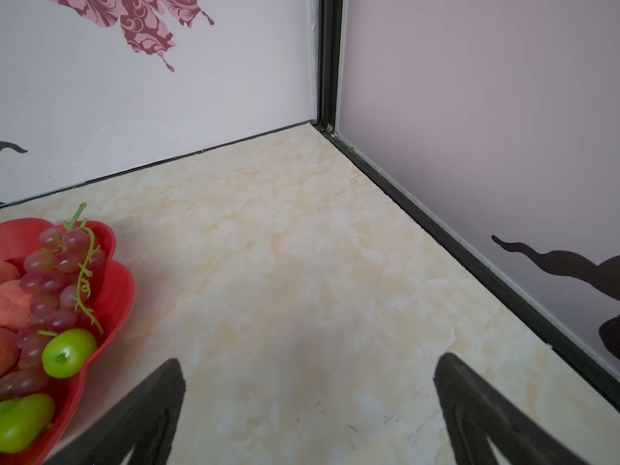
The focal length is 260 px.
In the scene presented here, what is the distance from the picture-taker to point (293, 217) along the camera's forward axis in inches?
13.28

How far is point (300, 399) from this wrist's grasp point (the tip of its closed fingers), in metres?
0.14

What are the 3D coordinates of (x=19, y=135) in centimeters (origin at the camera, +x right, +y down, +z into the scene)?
(-40.7, -12.8, 36.2)

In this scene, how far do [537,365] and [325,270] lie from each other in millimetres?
194

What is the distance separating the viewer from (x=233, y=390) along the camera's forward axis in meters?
0.21

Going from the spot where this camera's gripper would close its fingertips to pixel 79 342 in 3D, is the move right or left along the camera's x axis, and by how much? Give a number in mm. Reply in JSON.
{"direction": "left", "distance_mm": 174}

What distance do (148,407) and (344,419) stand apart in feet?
0.54

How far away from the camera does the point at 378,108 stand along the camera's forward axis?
1.372ft

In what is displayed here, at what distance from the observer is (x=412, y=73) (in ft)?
1.11

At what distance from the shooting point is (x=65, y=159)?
0.40m

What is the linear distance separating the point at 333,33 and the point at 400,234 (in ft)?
1.17

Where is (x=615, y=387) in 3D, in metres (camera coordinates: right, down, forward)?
(0.271, 0.128, 0.235)

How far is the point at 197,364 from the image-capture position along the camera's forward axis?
0.743ft

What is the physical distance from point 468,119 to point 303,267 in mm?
247

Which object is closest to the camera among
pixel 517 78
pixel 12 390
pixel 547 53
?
pixel 12 390

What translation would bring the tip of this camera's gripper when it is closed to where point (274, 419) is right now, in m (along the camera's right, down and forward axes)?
(-0.026, 0.084, 0.105)

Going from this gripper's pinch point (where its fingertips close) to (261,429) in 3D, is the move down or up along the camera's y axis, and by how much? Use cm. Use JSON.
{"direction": "down", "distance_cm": 8.8}

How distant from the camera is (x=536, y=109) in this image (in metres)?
0.24

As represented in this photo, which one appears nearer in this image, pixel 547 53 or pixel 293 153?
pixel 547 53

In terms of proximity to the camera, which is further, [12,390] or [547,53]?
[547,53]

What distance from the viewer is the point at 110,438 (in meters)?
0.06

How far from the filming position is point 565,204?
0.797 feet

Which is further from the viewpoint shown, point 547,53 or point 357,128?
point 357,128

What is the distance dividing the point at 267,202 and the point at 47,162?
1.130 feet

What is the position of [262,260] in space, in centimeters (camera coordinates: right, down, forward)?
(-5.3, 2.8, 29.4)

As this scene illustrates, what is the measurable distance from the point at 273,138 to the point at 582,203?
1.346 ft

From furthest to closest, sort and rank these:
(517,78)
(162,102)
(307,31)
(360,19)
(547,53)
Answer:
(307,31) → (162,102) → (360,19) → (517,78) → (547,53)
